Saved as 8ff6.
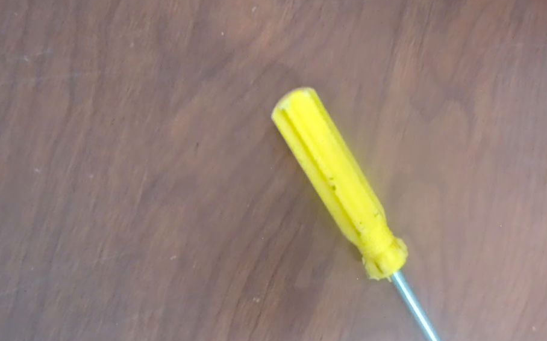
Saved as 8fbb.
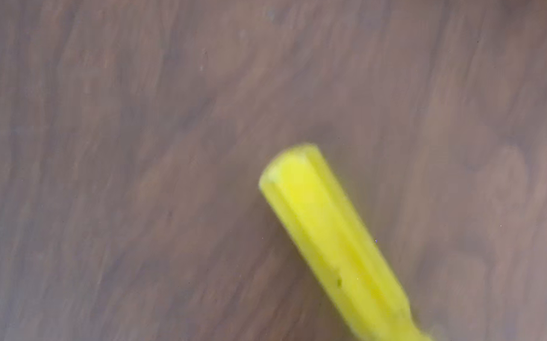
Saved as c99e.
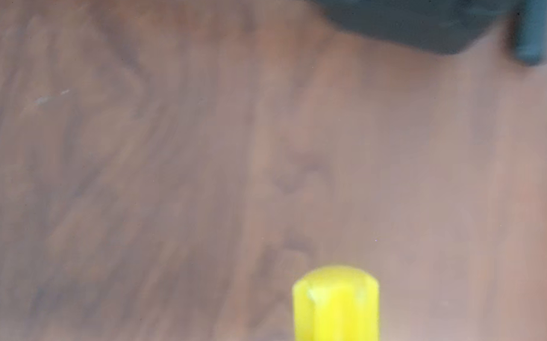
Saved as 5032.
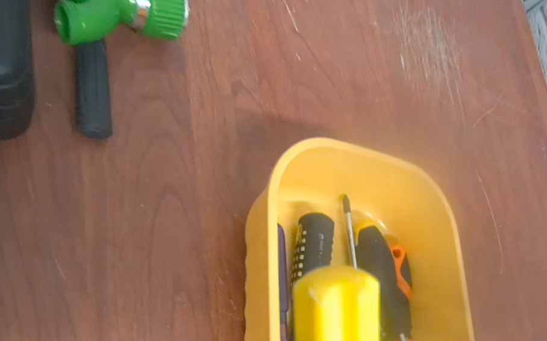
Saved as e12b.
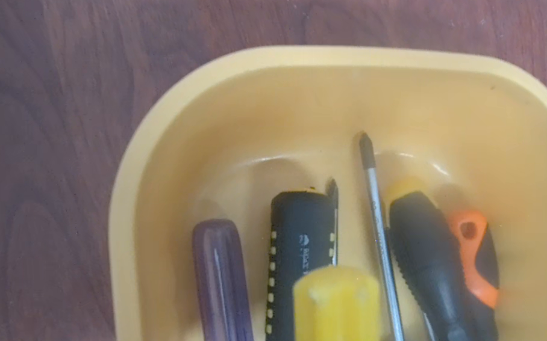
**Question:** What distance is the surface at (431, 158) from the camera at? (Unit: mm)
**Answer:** 188 millimetres

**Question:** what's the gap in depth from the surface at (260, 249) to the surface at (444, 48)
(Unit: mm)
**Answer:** 30 millimetres

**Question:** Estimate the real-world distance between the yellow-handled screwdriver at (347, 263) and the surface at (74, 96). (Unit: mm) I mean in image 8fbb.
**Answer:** 86 millimetres

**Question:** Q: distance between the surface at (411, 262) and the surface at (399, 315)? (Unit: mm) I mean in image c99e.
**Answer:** 23 millimetres

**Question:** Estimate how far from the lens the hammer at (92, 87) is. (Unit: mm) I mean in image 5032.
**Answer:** 271 millimetres

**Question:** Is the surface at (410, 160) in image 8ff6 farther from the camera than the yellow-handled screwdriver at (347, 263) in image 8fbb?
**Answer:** yes

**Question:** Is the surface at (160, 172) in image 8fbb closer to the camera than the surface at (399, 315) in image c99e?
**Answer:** yes

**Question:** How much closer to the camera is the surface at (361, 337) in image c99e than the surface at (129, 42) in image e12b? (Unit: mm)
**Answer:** 126 millimetres

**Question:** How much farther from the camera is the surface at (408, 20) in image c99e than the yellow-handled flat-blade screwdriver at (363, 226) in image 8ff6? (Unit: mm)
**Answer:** 27 millimetres

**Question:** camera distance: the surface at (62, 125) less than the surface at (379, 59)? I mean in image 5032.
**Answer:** yes

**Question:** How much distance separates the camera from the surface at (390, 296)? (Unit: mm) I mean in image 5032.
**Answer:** 289 millimetres

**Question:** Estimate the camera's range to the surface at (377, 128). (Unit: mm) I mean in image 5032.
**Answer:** 388 millimetres

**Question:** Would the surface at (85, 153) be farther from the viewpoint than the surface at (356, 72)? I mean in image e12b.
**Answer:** yes

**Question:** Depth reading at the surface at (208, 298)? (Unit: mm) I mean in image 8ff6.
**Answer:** 148 millimetres

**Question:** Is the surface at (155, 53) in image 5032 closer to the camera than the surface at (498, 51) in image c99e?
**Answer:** no

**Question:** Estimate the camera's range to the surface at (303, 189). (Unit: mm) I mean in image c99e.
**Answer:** 183 millimetres

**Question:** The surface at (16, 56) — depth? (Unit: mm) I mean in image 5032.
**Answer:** 207 millimetres

